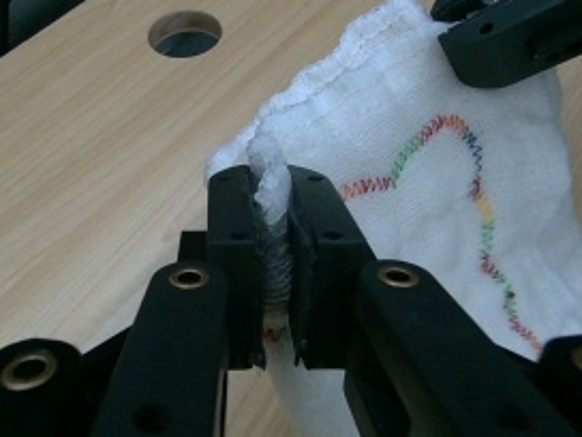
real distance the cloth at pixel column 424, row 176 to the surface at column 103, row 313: 0.149 metres
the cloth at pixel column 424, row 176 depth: 0.136 metres
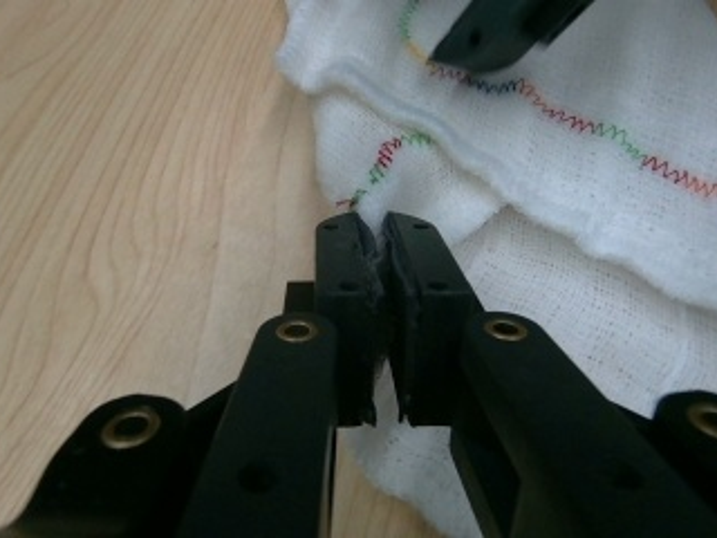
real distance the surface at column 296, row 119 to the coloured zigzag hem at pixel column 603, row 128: 0.086 metres
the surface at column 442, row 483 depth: 0.094 metres
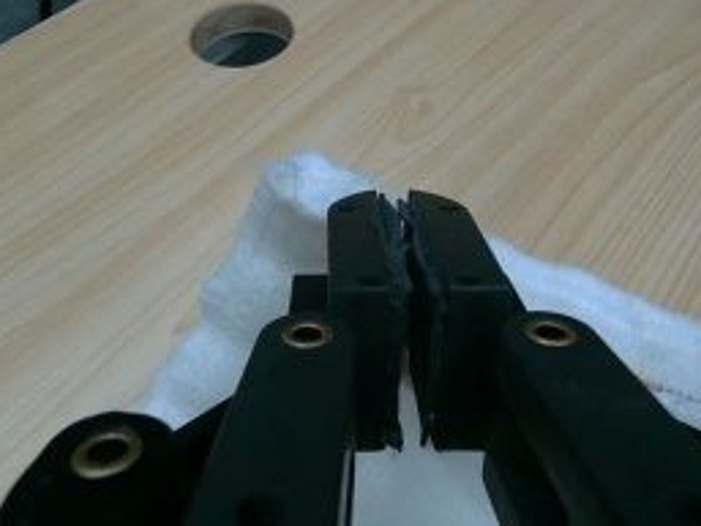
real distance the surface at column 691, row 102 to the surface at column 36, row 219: 0.274 metres
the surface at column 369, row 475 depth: 0.169 metres
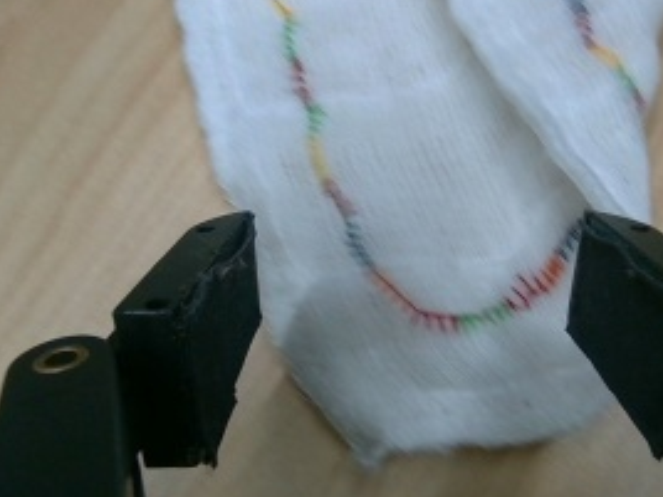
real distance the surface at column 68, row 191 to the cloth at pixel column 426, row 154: 0.091 metres
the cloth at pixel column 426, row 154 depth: 0.110 metres
